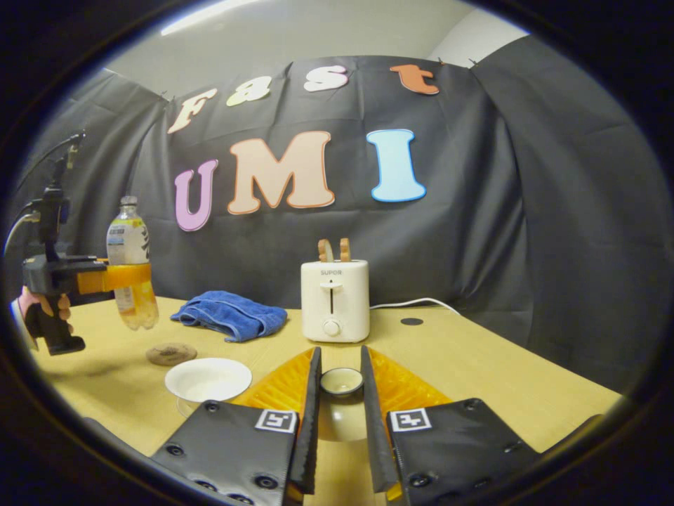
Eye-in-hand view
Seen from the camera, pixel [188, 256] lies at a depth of 78.7 centimeters.
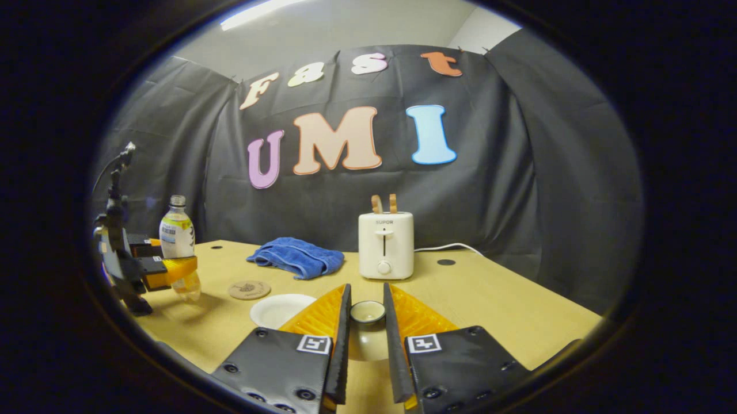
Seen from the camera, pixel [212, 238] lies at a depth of 76.1 centimeters.
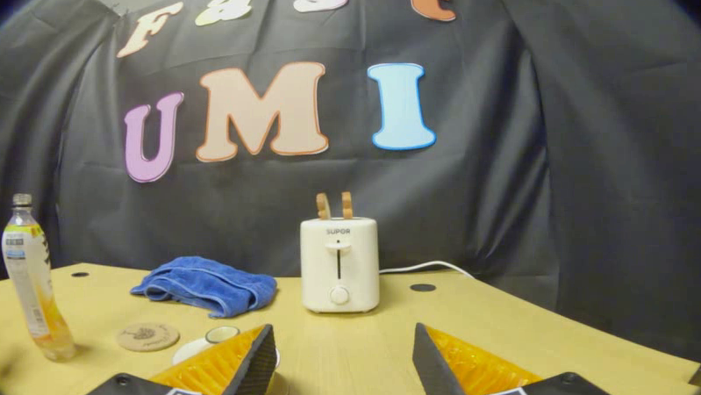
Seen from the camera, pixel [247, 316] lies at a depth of 41.0 centimeters.
